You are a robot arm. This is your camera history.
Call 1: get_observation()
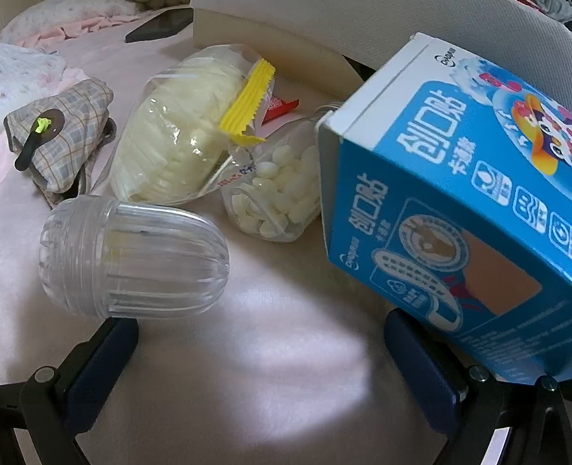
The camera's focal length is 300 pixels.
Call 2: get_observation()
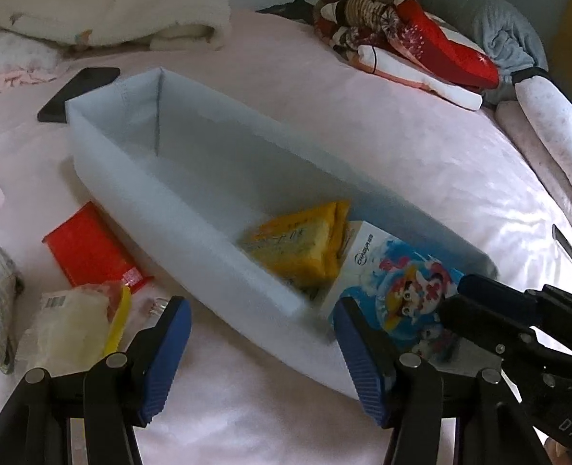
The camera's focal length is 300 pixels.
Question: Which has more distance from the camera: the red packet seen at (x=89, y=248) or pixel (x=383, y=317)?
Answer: the red packet seen at (x=89, y=248)

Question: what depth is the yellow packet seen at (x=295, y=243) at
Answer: around 18.7 centimeters

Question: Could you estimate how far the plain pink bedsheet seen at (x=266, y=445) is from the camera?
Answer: around 16.6 centimeters

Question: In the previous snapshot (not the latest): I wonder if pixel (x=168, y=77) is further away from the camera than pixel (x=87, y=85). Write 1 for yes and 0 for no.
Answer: 0

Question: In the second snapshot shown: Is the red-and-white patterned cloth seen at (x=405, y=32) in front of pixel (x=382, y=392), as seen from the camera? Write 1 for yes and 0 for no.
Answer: 0

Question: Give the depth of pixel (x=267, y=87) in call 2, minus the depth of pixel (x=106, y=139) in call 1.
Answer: 29.3 centimeters

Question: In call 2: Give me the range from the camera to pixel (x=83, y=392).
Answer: around 5.3 centimeters

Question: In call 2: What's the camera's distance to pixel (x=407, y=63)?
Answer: around 59.7 centimeters

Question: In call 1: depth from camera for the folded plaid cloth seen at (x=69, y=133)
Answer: around 11.6 centimeters

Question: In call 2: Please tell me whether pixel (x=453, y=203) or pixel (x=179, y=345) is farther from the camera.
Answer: pixel (x=453, y=203)

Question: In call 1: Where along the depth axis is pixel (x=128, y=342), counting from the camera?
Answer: around 8.8 centimeters

